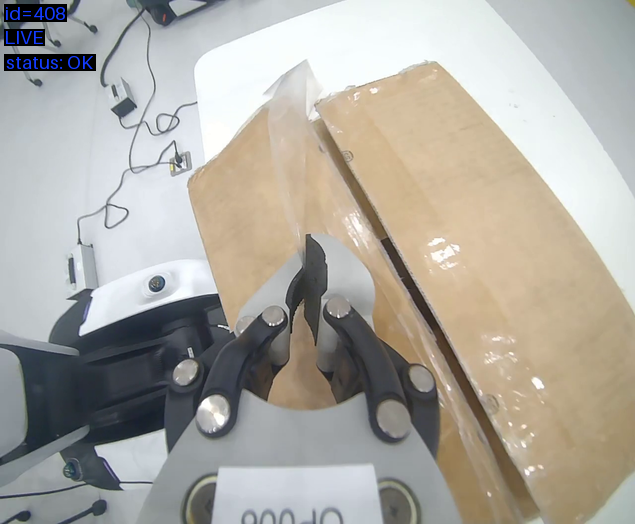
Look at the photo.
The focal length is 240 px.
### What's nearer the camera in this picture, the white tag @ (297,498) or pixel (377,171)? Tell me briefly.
The white tag @ (297,498) is in front.

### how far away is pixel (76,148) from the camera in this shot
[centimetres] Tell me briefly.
That's 136.7 cm.

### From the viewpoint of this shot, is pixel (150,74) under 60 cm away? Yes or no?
no

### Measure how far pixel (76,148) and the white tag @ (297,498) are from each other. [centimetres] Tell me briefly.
Approximately 204.5 cm.

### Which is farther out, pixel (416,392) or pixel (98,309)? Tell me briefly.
Pixel (98,309), by depth.

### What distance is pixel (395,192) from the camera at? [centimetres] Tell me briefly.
About 16.6 cm.

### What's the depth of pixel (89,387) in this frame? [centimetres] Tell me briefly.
Somewhere near 56.1 cm.

